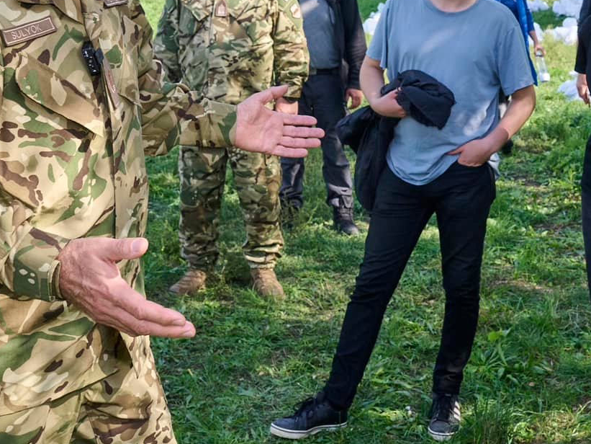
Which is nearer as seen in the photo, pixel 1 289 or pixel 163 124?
pixel 1 289

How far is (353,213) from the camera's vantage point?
26.3 feet

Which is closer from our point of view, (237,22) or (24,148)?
(24,148)

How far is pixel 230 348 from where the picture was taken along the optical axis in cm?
554

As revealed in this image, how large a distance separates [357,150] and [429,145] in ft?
1.28

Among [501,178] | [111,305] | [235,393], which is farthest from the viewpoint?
[501,178]

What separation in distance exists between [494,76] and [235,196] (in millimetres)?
4280

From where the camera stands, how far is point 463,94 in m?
4.11

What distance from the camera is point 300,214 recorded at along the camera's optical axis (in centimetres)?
780

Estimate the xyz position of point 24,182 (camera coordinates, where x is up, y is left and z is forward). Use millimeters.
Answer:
(89, 584, 2196)

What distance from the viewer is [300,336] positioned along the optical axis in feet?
18.7

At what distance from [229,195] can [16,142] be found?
20.5ft

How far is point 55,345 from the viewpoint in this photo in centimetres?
229

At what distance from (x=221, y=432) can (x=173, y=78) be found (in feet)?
10.2

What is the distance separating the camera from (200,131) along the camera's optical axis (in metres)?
2.76

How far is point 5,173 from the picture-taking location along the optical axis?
2.17m

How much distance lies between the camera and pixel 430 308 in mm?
5945

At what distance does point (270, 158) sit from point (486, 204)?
249 centimetres

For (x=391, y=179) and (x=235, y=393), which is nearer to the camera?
(x=391, y=179)

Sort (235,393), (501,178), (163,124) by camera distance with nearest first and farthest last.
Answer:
1. (163,124)
2. (235,393)
3. (501,178)

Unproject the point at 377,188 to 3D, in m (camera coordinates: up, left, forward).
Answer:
(0.15, -0.36, 4.30)

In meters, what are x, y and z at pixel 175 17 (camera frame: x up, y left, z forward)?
(1.41, 0.82, 6.75)

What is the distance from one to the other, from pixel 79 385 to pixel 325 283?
415cm
